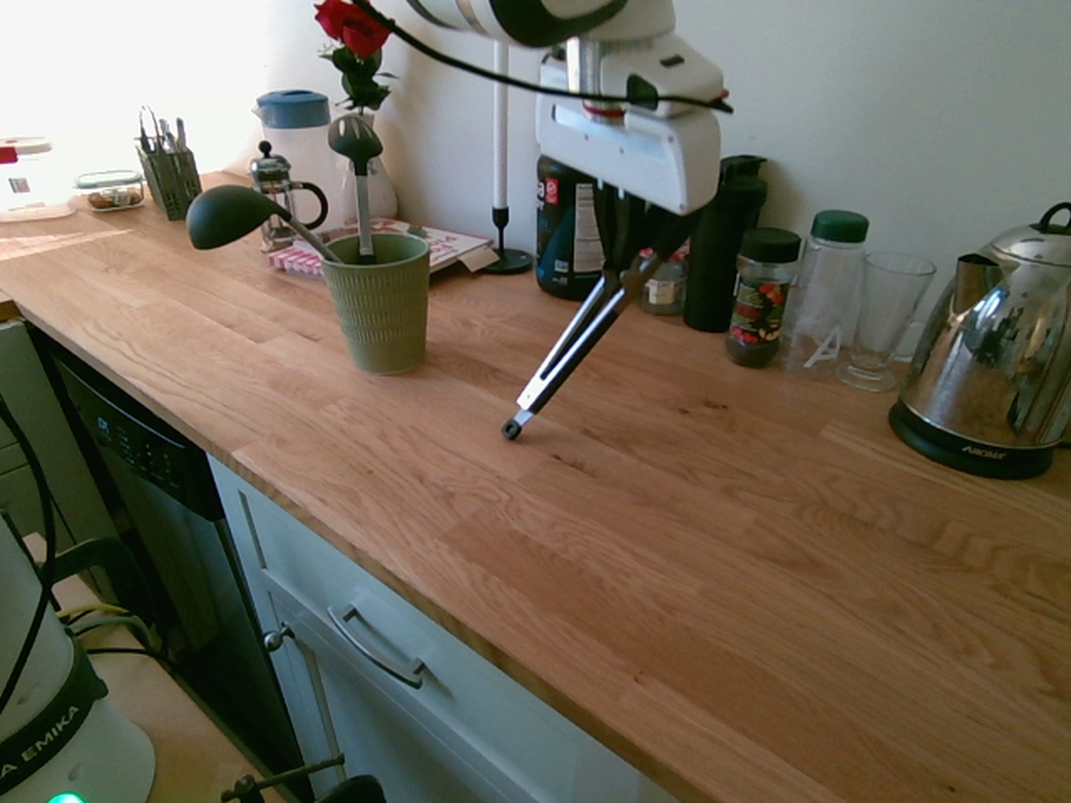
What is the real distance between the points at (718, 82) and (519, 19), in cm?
16.7
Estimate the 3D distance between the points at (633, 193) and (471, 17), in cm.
19.3
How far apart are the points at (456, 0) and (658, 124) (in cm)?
17.2
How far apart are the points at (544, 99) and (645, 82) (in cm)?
15.0
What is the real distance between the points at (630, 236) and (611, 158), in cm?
8.1
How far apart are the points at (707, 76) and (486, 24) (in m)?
0.173
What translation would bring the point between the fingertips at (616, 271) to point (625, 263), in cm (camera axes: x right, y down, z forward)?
0.6, -0.5, -1.6
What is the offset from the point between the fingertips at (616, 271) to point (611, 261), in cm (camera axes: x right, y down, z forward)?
-0.7, -0.6, -1.8
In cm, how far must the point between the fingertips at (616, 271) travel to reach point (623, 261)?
2.1
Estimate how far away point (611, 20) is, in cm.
46.3
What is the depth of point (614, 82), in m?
0.512
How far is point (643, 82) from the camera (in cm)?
49.6
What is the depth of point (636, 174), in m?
0.564
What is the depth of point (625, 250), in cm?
64.3
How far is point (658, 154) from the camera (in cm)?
53.8
